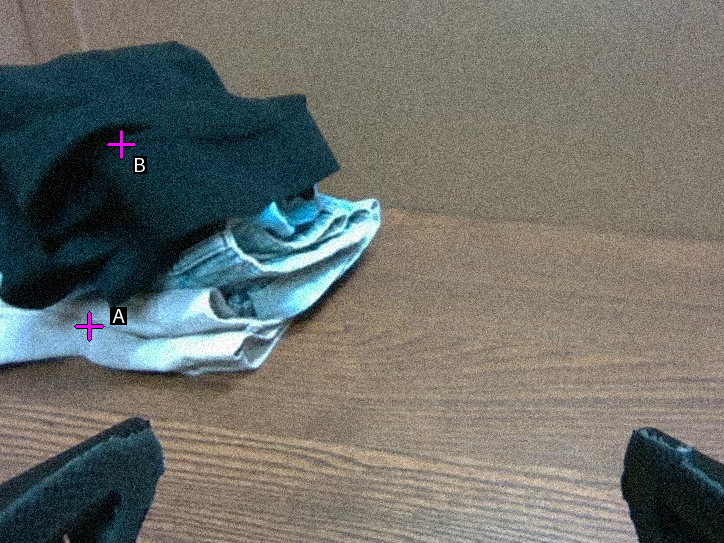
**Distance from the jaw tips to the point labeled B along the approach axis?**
203 mm from the fingertips.

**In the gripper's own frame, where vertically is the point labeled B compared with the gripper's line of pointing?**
17 mm up in the tool frame.

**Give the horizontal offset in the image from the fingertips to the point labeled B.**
Looks like 153 mm to the left.

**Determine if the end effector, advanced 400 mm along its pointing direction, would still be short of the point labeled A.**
no

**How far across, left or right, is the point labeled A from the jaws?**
211 mm to the left.

